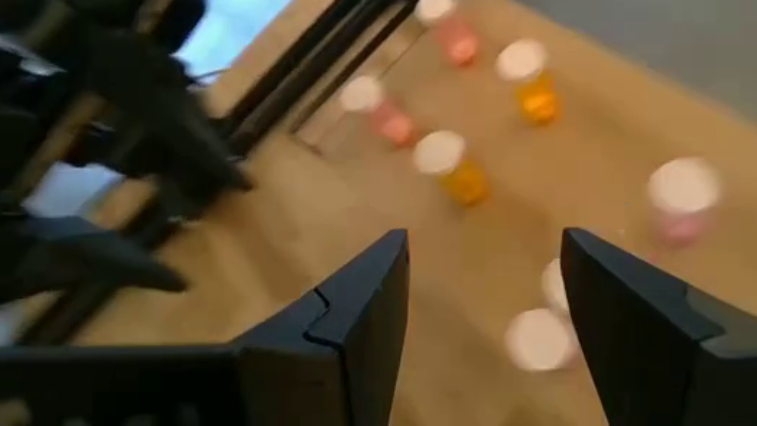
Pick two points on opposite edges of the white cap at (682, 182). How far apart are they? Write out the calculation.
True size ~ 2.5 cm
Opposite edges: (676, 159), (690, 212)
Apparent size = sqrt((690 - 676)**2 + (212 - 159)**2) = 55 px
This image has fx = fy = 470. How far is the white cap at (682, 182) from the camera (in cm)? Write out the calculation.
Distance from the camera = focal length * true size / apparent size = 470 * 2.5 / 55 = 21.4 cm
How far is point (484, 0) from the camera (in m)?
0.385
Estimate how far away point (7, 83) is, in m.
0.191
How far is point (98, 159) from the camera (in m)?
0.214
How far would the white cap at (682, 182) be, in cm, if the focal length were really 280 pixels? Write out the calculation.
Distance from the camera = focal length * true size / apparent size = 280 * 2.5 / 55 = 12.7 cm
